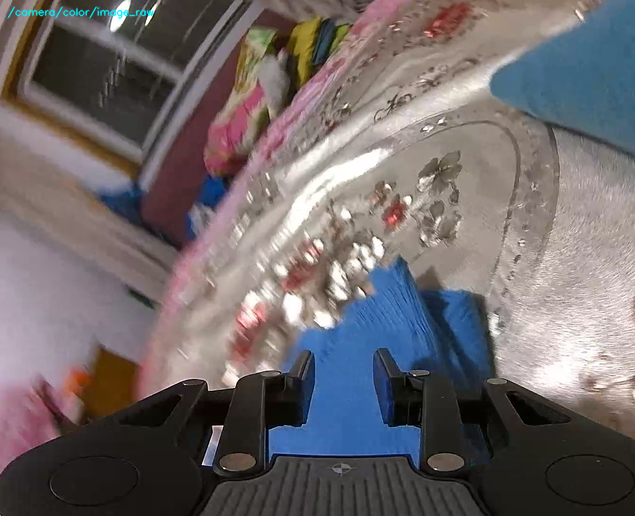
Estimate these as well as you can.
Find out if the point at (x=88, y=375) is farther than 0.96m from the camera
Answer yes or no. Yes
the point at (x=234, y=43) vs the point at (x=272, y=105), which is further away point at (x=234, y=43)
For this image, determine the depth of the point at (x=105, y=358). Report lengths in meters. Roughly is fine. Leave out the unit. 1.4
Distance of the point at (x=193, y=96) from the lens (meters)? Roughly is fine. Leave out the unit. 1.9
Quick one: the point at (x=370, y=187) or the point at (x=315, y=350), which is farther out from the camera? point at (x=370, y=187)
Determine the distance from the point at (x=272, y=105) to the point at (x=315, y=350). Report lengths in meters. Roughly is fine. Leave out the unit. 1.3
